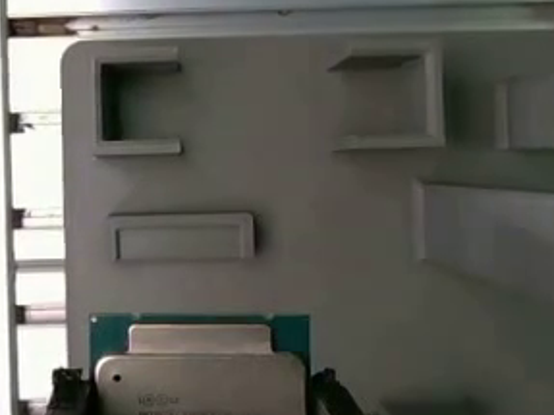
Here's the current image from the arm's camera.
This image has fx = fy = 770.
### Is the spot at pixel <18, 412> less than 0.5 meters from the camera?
Yes

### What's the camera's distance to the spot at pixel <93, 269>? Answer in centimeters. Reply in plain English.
In camera coordinates, the spot at pixel <93, 269> has a depth of 30.3 centimeters.

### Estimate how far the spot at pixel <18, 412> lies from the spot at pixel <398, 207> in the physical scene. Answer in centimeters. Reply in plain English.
The straight-line distance between the spot at pixel <398, 207> and the spot at pixel <18, 412> is 17.7 centimeters.

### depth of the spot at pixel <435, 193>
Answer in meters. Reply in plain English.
In this image, the depth of the spot at pixel <435, 193> is roughly 0.303 meters.

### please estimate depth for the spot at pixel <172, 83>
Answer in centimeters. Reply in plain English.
Relative to the camera, the spot at pixel <172, 83> sits at a depth of 30.5 centimeters.

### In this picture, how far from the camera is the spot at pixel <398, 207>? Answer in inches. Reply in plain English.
The depth of the spot at pixel <398, 207> is 12.6 inches.

